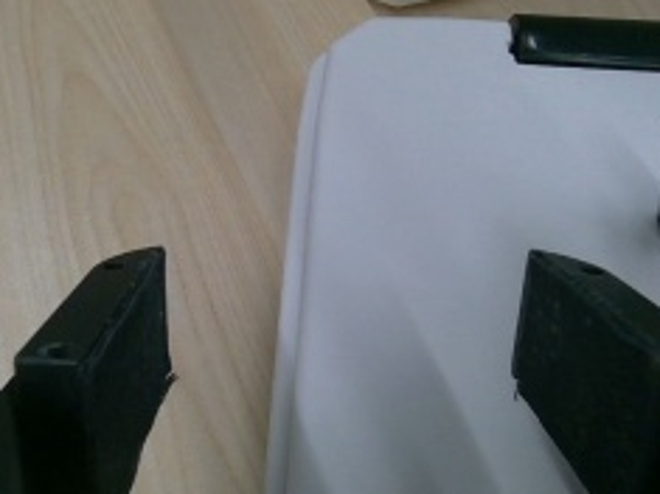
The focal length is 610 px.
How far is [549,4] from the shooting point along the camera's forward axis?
22.0 centimetres

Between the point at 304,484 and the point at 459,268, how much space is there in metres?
0.058

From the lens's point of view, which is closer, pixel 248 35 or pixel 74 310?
pixel 74 310

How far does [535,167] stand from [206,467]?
109mm

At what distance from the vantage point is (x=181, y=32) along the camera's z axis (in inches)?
8.05

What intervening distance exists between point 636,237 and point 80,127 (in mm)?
158

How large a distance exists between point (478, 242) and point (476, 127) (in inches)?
1.29

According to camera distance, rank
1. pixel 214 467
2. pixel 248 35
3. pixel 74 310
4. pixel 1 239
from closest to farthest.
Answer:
pixel 74 310
pixel 214 467
pixel 1 239
pixel 248 35

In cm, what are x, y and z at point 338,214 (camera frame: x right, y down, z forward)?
(0.2, -0.8, 14.6)

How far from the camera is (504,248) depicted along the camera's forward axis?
0.472 ft

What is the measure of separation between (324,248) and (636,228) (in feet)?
0.239

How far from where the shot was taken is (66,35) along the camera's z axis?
201 millimetres

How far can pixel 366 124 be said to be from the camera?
0.157m

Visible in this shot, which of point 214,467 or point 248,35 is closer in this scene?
point 214,467

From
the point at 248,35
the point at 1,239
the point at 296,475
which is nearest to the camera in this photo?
the point at 296,475

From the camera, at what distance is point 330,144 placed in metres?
0.154

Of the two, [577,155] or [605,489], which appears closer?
[605,489]

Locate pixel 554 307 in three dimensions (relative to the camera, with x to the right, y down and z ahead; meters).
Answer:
(0.032, 0.009, 0.091)

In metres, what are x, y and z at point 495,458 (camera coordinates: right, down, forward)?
(0.033, 0.042, 0.124)

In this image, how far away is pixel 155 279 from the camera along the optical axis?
0.093 m

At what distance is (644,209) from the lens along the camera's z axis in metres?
0.151

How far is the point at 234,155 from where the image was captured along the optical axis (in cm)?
18.4
